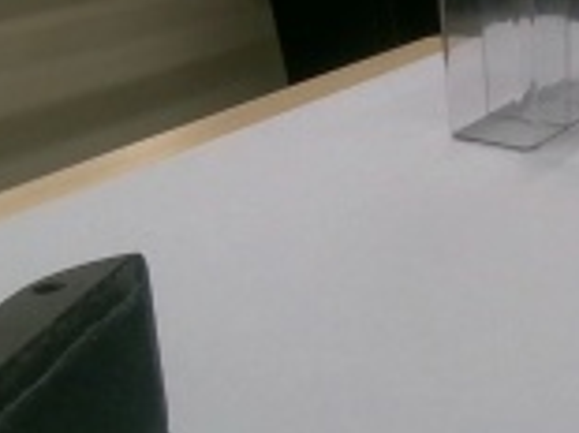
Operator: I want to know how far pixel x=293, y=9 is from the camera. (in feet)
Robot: Approx. 4.8 ft
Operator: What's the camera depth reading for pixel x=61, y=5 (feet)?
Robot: Approx. 5.4 ft
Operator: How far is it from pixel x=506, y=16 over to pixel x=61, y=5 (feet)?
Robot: Approx. 4.4 ft
